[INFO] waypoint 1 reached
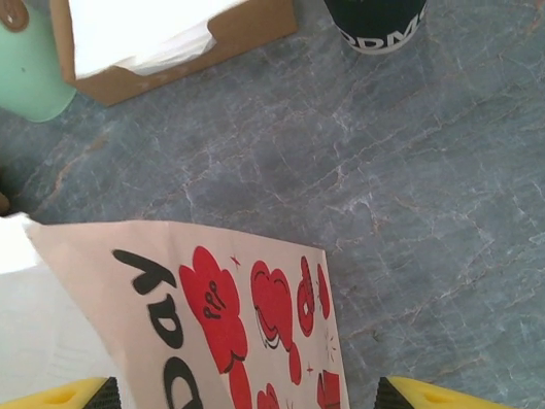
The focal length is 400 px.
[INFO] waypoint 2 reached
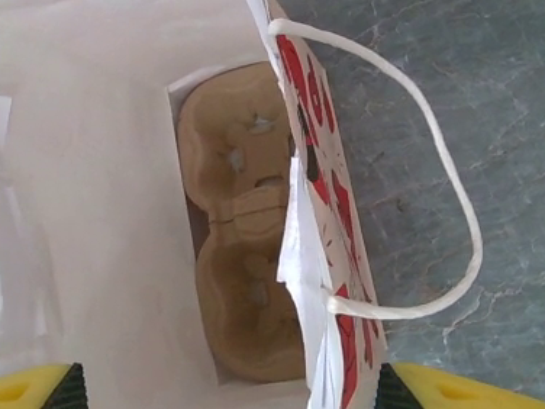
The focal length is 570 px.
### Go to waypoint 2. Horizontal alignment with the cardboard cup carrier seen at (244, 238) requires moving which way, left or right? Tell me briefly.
Hmm, right.

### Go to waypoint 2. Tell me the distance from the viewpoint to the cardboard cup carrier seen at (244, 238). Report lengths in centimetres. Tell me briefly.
Around 39.7 cm.

